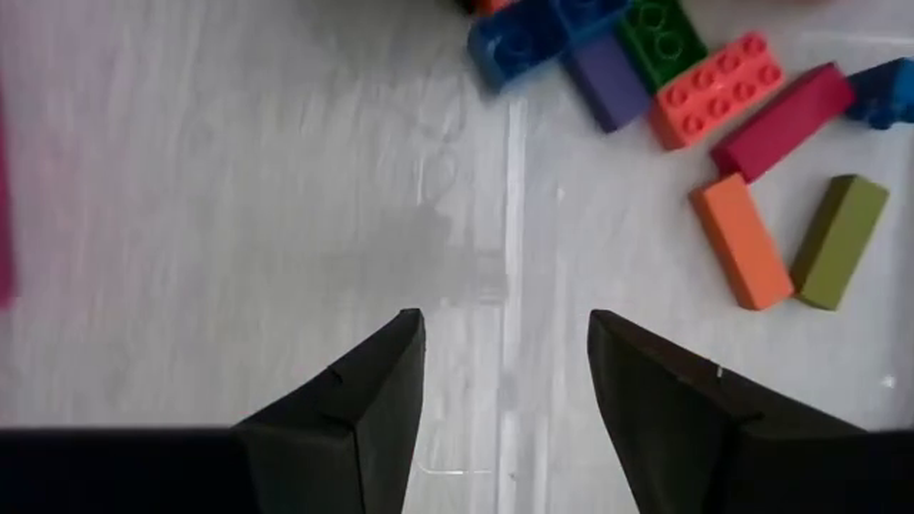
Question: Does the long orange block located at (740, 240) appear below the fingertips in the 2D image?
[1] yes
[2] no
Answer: 2

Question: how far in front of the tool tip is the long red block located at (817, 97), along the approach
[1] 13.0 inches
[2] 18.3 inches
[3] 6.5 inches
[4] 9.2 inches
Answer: 3

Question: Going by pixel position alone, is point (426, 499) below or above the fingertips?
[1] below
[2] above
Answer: 1

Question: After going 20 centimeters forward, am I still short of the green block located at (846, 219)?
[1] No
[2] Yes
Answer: 1

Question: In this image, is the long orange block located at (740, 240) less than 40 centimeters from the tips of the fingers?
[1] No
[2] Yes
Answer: 2

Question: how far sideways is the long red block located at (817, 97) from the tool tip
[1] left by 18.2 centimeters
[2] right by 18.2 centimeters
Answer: 2

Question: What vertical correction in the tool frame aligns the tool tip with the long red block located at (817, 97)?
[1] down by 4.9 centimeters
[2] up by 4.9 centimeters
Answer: 2

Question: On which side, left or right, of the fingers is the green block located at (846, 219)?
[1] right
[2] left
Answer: 1

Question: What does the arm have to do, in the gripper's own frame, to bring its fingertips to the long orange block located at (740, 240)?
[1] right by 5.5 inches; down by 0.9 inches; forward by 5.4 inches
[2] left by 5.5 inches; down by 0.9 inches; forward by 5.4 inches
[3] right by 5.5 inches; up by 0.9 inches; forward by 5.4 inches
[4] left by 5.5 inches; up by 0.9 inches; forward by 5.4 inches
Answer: 1

